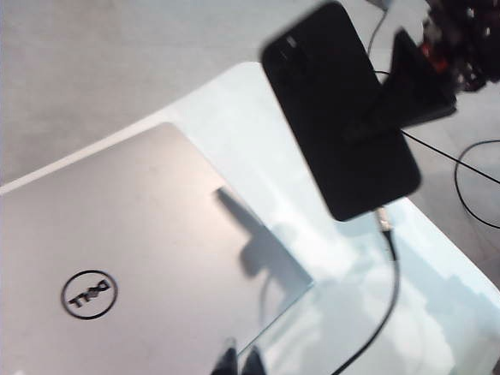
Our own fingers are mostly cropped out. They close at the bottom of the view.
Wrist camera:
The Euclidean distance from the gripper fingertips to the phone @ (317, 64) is twenty-seven centimetres.
